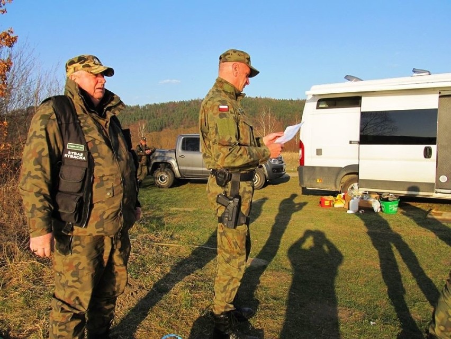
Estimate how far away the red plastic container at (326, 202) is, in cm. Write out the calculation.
Opposite edges: (319, 202), (333, 202)
Real size ≈ 31.5 cm
Size in pixels = 333 − 319 = 14 px
Focal length ≈ 350 px
Depth = focal length × real size / size in pixels = 350 × 31.5 / 14 = 787.5 cm
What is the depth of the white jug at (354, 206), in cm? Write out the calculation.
Opposite edges: (354, 197), (353, 212)
Real size ≈ 32.6 cm
Size in pixels = √((354 − 353)² + (212 − 197)²) = 15 px
Depth = focal length × real size / size in pixels = 350 × 32.6 / 15 = 760.7 cm
